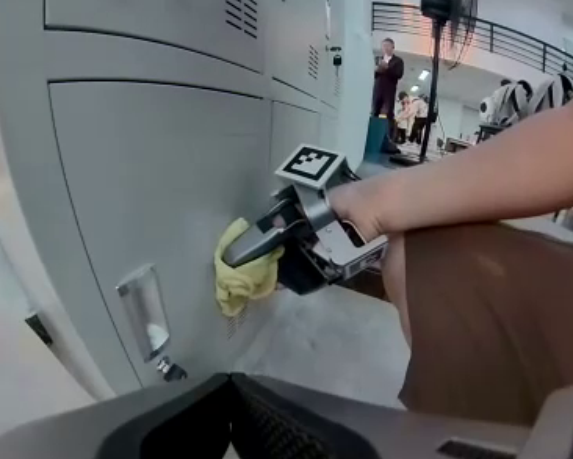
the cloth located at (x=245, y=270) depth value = 27 centimeters.
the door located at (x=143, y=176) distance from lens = 16 centimeters.
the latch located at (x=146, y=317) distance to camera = 19 centimeters.
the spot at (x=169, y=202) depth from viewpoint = 19 centimeters.
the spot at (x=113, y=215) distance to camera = 14 centimeters.
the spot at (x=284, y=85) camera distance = 36 centimeters.
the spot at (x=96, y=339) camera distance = 13 centimeters.
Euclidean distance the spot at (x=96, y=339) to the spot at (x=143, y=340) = 6 centimeters.
